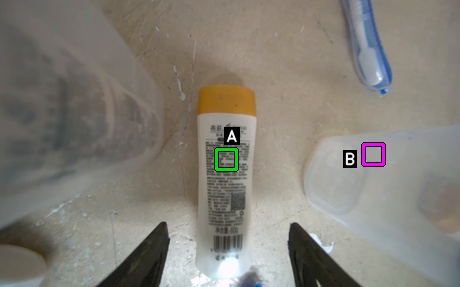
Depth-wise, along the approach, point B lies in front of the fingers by 7.2 cm.
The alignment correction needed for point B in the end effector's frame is 14.0 cm to the right and 0.7 cm up.
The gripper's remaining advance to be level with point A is 2.7 cm.
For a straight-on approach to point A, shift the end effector 0.1 cm to the left and 3.1 cm up.
